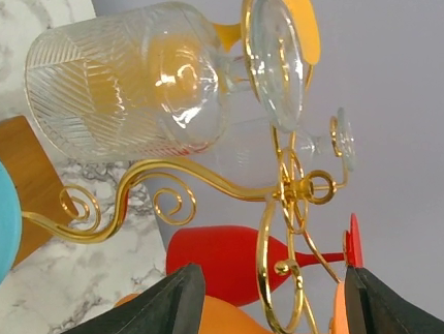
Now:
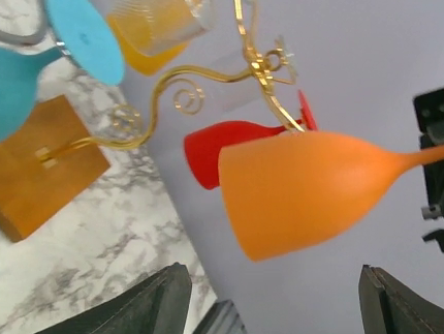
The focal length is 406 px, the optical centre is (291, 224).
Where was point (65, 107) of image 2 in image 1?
[24, 135]
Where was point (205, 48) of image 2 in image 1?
hidden
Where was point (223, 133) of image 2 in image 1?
[226, 238]
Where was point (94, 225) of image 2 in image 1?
[39, 301]
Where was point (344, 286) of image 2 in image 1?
out of view
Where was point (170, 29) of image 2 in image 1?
[141, 144]
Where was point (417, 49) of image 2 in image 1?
out of view
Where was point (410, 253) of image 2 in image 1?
out of view
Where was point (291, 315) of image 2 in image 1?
out of view
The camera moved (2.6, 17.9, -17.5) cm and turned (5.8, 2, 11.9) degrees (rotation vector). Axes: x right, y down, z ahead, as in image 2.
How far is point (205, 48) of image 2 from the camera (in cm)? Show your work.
Match in image 1: hidden, so can't triangulate
Estimated depth ≈ 74.2 cm
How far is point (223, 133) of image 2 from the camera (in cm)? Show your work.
Match in image 1: (226, 238)
Lens distortion: small
With the camera's turn undone = (226, 238) rotated by (-5.8, -2, -11.9) degrees = (219, 294)
Shift in y = 294 − 133 = 161 px
Pixels from centre = 294 − 224 = 70 px
Depth = (focal length × move down − pixels from centre × move ahead) / shift = (406 × 17.9 − 70 × (-17.5)) / 161 = (7267.4 − (-1225)) / 161 = 8492.4 / 161 = 52.7 cm
